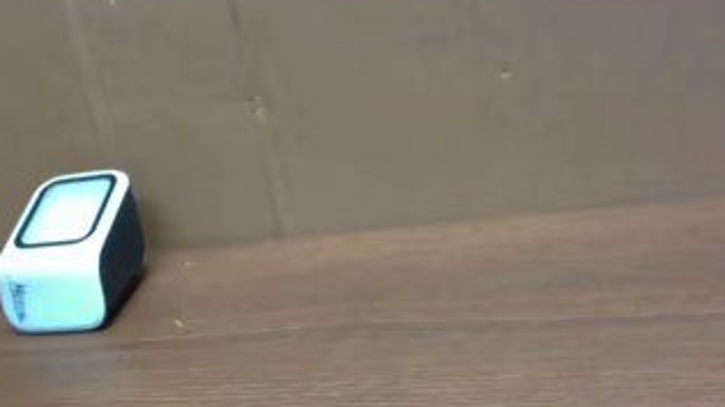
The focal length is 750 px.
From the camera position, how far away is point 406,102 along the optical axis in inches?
24.05

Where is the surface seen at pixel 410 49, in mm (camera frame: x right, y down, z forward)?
(34, -117, 595)

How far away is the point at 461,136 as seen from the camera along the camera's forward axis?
0.617 m

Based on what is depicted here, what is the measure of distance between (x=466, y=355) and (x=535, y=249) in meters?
0.148

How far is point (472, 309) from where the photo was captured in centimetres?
50.4

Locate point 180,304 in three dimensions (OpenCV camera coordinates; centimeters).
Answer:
(-14.2, 7.9, 56.7)

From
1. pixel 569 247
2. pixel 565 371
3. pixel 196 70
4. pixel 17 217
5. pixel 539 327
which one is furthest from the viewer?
pixel 17 217

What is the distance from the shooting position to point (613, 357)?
1.428 ft

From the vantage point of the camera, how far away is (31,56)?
62.7cm

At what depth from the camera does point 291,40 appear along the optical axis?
23.67 inches

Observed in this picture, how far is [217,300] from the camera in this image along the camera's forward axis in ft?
1.864

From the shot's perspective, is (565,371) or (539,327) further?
(539,327)

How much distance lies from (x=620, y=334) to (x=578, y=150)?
7.71 inches

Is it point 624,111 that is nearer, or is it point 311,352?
point 311,352

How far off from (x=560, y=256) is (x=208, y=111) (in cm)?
30.3

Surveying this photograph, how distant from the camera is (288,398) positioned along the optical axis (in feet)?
1.425

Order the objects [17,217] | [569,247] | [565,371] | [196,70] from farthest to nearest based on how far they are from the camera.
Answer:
1. [17,217]
2. [196,70]
3. [569,247]
4. [565,371]

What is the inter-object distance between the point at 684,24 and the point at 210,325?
15.66 inches

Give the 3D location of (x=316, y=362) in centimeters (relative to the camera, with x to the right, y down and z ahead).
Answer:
(-3.0, 10.0, 46.6)

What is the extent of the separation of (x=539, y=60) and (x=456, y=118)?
7.3 centimetres

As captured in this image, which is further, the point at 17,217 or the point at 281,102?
the point at 17,217

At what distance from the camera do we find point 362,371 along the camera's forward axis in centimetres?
45.2

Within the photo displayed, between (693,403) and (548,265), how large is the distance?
0.173 m
